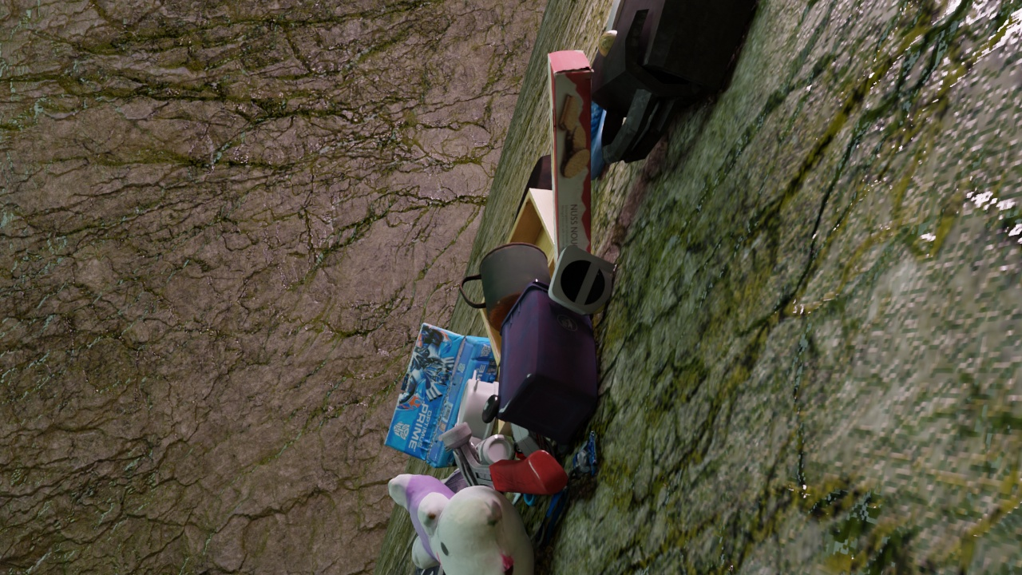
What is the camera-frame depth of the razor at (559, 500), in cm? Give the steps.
Opposite edges: (598, 443), (534, 540)
Actual size across the view ≈ 10.8 cm
Size in pixels = √((598 - 534)² + (540 - 443)²) = 116 px
Focal length ≈ 730 px
Depth = focal length · actual size / size in pixels = 730 · 10.8 / 116 = 68.0 cm
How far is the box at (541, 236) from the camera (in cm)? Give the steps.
Opposite edges: (551, 190), (494, 430)
Actual size across the view ≈ 34.3 cm
Size in pixels = √((551 - 494)² + (430 - 190)²) = 247 px
Depth = focal length · actual size / size in pixels = 730 · 34.3 / 247 = 101.4 cm
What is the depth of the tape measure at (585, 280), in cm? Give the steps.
Opposite edges: (555, 269), (611, 296)
Actual size across the view ≈ 6.5 cm
Size in pixels = √((611 - 555)² + (296 - 269)²) = 62 px
Depth = focal length · actual size / size in pixels = 730 · 6.5 / 62 = 76.5 cm
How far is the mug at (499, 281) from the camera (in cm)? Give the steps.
Opposite edges: (472, 307), (537, 246)
Actual size across the view ≈ 10.6 cm
Size in pixels = √((537 - 472)² + (307 - 246)²) = 89 px
Depth = focal length · actual size / size in pixels = 730 · 10.6 / 89 = 86.9 cm
